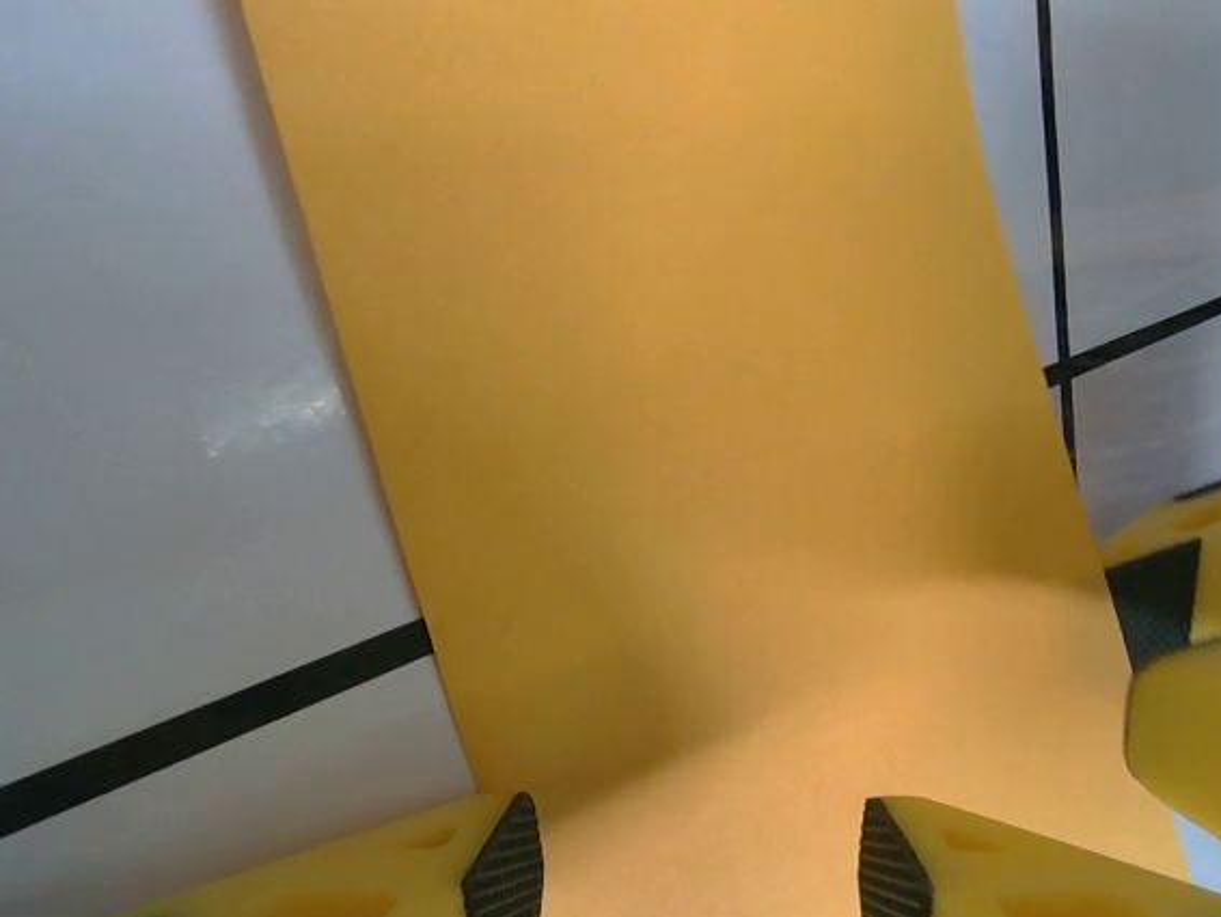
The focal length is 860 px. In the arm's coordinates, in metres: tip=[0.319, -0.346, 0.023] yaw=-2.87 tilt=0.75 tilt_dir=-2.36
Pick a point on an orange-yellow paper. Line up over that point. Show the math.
Orange-yellow paper: at (663, 259)
Where the gripper would land: (630, 793)
Error right in the picture ≈ 0.003 m
Error up in the picture ≈ 0.063 m
Picture right, in the arm's axes = (cos(yaw), sin(yaw)) = (cos(-2.87), sin(-2.87)) = (-0.963, -0.268)
Picture up, in the arm's axes = (-sin(yaw), cos(yaw)) = (0.268, -0.963)
Move = error right × picture right + error up × picture up = 0.003 × (-0.963, -0.268) + 0.063 × (0.268, -0.963) = (0.014, -0.061) m
Goal = tip + move = (0.319, -0.346) + (0.014, -0.061) = (0.333, -0.407) m
Length of the move = √(0.014² + (-0.061)²) = 0.063 m
Lined up already (within 0.02 m)? 0.063 ≥ 0.02, so no
